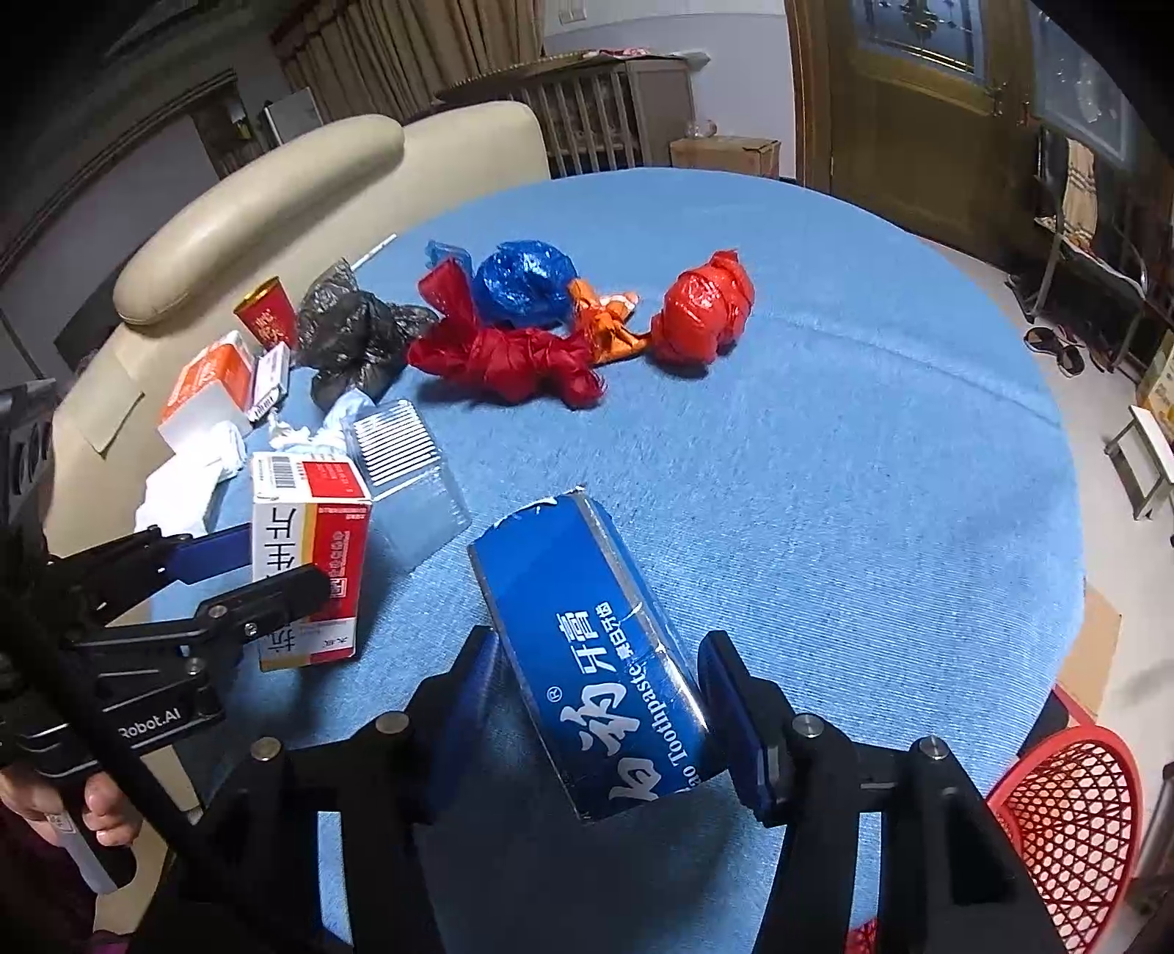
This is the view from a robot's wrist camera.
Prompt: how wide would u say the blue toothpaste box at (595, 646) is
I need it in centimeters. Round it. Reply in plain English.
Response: The estimated width of the blue toothpaste box at (595, 646) is 4 cm.

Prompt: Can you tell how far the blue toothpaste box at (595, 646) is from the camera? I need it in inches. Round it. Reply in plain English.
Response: Measured from the camera, the blue toothpaste box at (595, 646) is 4 in away.

